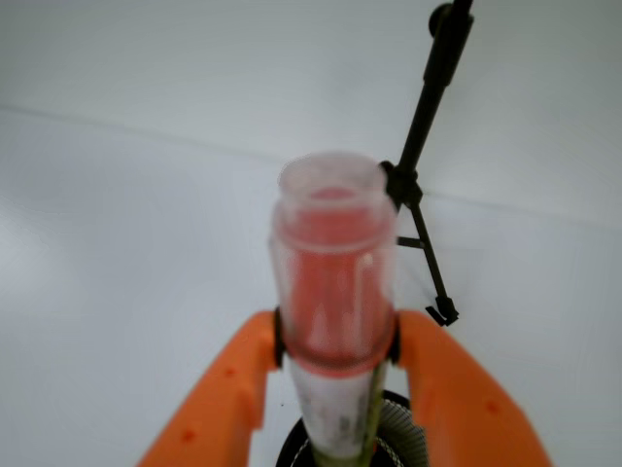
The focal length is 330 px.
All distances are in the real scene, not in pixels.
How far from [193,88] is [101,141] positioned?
0.167m

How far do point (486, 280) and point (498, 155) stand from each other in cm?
13.7

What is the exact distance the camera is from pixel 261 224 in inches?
14.70

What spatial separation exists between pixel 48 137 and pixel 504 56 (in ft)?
1.846

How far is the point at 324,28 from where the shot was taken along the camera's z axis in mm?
316

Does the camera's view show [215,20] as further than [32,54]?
No

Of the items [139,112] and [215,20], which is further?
[139,112]

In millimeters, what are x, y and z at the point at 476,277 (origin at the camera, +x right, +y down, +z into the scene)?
(160, 40, 344)

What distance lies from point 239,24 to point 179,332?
302 mm

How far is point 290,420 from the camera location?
0.837ft

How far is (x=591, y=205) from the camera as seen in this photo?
1.234ft

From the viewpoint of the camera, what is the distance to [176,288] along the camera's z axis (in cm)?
32.1

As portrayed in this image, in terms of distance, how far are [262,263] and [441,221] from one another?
8.38 inches

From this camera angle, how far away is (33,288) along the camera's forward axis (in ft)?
1.037

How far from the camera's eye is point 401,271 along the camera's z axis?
0.343 metres

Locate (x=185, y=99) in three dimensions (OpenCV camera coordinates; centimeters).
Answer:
(-16.7, -17.1, 40.6)

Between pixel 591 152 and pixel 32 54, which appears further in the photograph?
pixel 32 54

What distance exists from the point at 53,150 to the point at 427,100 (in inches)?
18.76

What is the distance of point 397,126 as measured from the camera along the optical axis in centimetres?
36.7

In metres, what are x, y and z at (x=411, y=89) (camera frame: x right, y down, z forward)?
(0.091, -0.151, 0.336)

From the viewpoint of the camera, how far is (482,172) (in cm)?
37.9
